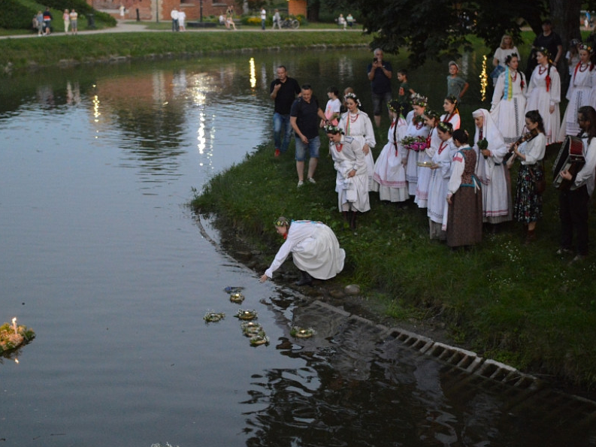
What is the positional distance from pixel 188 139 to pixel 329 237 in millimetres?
12274

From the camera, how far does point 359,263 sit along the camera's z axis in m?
13.4

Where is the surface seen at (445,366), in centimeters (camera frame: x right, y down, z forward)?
(176, 170, 1062)

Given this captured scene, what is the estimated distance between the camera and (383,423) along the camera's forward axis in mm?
9302

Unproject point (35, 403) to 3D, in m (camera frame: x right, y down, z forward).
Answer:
(-2.86, 1.97, 9.71)

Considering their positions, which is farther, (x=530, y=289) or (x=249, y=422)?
(x=530, y=289)

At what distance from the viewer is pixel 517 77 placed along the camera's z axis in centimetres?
1534

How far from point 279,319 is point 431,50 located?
548 inches

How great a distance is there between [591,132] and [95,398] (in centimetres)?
708

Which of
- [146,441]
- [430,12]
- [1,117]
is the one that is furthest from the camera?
[1,117]

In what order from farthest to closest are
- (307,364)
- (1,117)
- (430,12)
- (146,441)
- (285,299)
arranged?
1. (1,117)
2. (430,12)
3. (285,299)
4. (307,364)
5. (146,441)

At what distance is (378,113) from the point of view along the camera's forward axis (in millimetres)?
21719

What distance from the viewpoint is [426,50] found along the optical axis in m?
24.4

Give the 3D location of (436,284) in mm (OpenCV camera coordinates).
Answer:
(1895, 834, 12207)

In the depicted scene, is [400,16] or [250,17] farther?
[250,17]

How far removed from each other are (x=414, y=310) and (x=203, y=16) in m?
66.2

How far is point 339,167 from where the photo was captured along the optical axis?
574 inches

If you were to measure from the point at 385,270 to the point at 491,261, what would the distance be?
5.08ft

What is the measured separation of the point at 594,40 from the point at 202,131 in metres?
10.9

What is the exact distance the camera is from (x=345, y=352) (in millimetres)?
11038

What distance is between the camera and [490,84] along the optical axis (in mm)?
26823

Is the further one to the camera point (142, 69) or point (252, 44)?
point (252, 44)

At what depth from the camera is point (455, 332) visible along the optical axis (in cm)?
1142
